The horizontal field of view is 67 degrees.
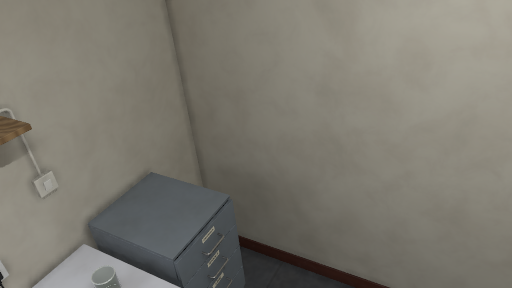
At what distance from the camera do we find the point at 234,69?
1897 mm

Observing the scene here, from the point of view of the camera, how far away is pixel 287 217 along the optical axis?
2251mm

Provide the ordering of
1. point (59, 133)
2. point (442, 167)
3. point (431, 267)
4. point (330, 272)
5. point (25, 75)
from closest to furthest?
point (25, 75)
point (59, 133)
point (442, 167)
point (431, 267)
point (330, 272)

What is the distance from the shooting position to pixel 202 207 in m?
1.734

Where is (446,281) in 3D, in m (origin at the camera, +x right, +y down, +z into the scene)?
(0.949, 0.685, 1.917)

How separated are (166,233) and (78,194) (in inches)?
16.67

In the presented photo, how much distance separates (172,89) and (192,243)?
0.870m

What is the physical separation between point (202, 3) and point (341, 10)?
667 millimetres

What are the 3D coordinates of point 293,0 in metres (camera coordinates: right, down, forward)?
(0.153, -0.587, 1.573)

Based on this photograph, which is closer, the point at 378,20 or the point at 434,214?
the point at 378,20

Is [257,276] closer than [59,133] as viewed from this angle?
No

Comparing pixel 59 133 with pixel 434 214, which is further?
pixel 434 214

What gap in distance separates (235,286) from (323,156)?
0.815 metres

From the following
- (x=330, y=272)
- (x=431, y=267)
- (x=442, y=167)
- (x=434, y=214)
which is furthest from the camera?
(x=330, y=272)

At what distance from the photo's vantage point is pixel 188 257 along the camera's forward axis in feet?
5.123

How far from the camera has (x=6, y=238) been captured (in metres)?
1.417

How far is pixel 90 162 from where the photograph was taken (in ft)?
5.521

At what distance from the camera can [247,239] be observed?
253.3cm

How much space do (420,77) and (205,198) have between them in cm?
105.1

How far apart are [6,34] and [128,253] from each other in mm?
959

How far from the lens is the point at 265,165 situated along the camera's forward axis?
2.125 m

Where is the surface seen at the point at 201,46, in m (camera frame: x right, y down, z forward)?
(-0.273, -0.488, 1.925)

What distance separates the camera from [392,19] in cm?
142.5
